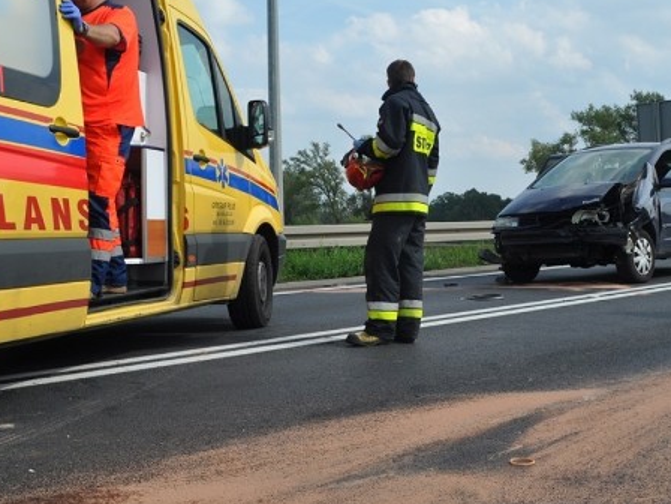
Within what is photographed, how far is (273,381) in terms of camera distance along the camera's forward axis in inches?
226

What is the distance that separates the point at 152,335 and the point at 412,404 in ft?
10.7

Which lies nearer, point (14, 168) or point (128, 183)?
point (14, 168)

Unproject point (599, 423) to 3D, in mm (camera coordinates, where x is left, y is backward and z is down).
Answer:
(-1160, -4638, 755)

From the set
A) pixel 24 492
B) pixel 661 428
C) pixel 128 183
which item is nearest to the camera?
pixel 24 492

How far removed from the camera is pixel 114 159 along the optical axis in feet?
19.8

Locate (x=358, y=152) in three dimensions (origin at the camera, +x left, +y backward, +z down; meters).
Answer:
(-0.16, -7.19, -0.67)

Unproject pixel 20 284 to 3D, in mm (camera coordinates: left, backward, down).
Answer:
(1322, -4716, 135)

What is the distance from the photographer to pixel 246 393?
5.42 metres

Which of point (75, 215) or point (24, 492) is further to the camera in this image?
point (75, 215)

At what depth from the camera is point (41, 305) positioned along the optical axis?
490 centimetres

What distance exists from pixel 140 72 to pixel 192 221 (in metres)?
1.00

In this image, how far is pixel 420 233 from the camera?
7.37 m

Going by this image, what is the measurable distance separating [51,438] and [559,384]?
254 centimetres

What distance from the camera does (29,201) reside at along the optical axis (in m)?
4.77

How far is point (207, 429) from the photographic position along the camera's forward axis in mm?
4641

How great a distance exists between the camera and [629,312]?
881 centimetres

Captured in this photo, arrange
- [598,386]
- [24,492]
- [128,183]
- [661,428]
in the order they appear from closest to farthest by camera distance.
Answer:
[24,492] → [661,428] → [598,386] → [128,183]

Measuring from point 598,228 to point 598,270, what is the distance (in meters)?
3.47

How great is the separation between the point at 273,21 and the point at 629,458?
46.8ft

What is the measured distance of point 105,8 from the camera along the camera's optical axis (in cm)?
604

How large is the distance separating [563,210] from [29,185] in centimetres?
771

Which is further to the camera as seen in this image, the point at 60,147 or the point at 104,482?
the point at 60,147
